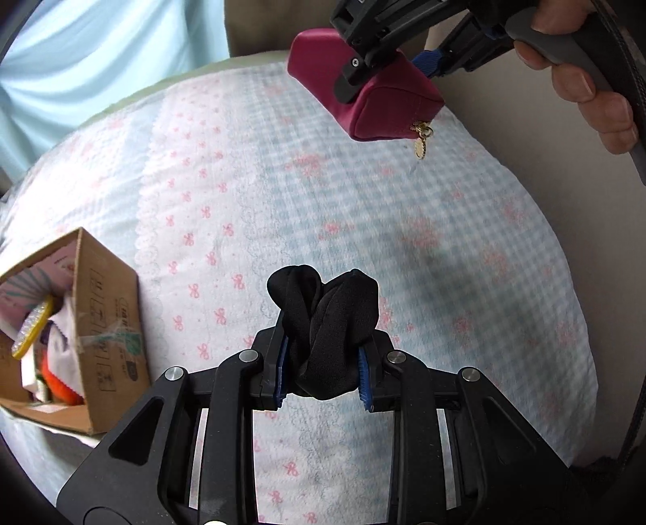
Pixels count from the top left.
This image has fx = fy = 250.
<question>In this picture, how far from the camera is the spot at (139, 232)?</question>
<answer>Approximately 246mm.</answer>
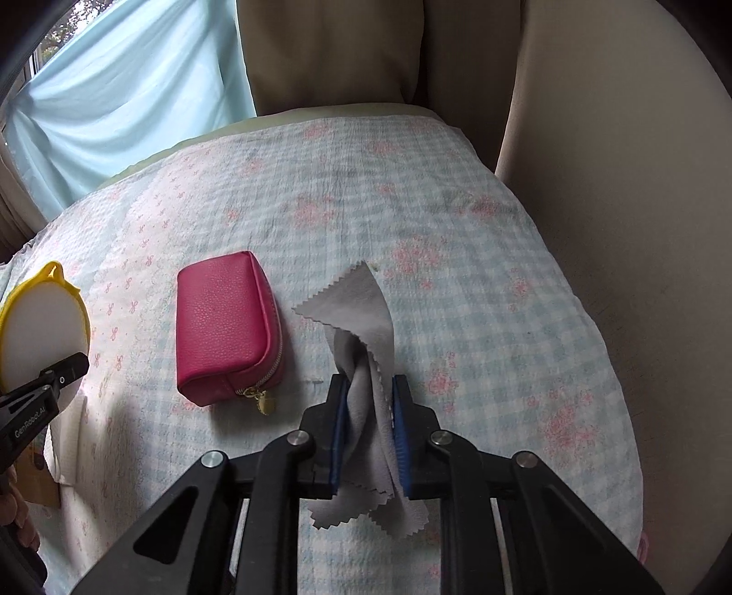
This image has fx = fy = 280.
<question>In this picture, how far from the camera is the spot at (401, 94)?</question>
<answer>Approximately 467mm.</answer>
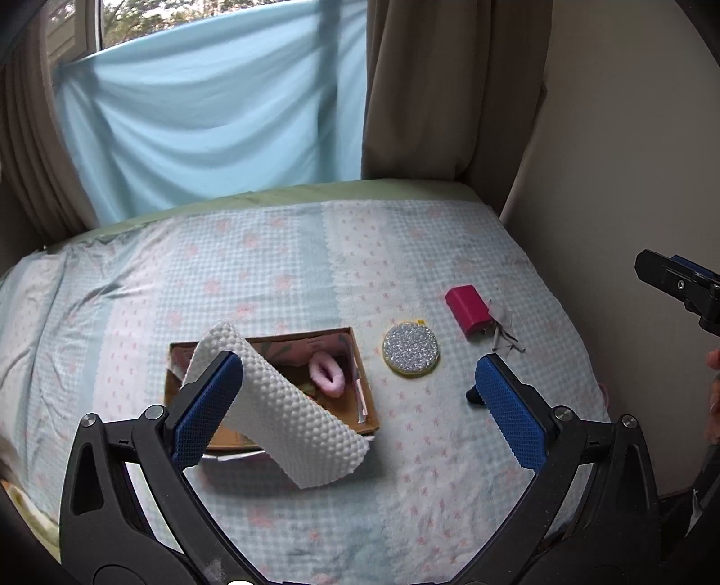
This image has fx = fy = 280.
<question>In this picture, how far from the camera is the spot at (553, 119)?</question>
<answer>Approximately 618mm.</answer>
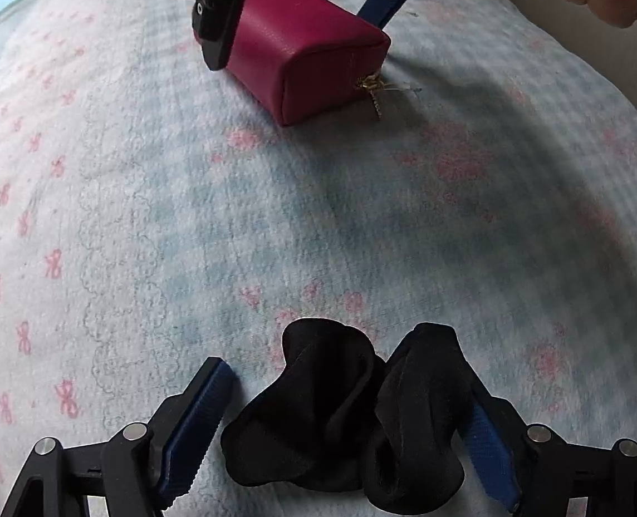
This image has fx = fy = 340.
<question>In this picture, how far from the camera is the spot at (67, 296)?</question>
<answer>Approximately 120mm.</answer>
